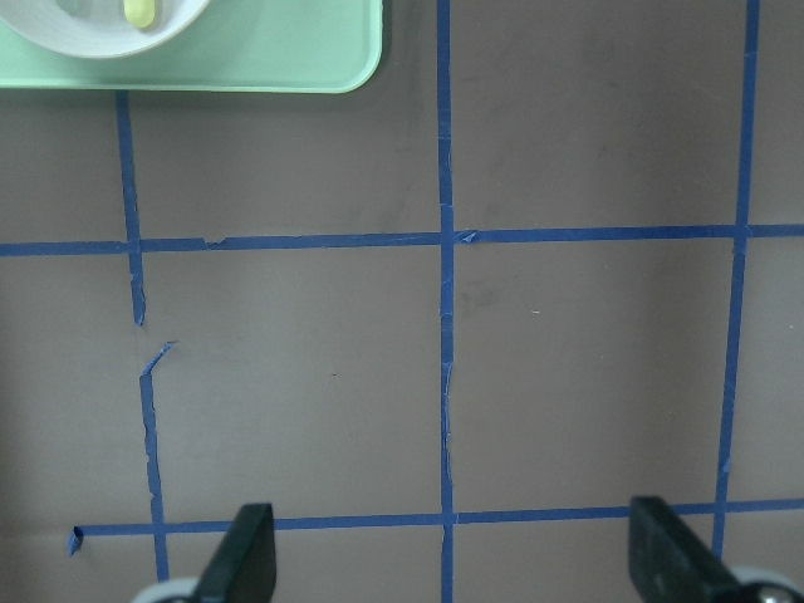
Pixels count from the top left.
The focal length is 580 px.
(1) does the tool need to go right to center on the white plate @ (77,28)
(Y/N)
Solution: N
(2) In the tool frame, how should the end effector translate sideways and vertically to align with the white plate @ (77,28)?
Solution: left: 10.0 inches, then up: 9.1 inches
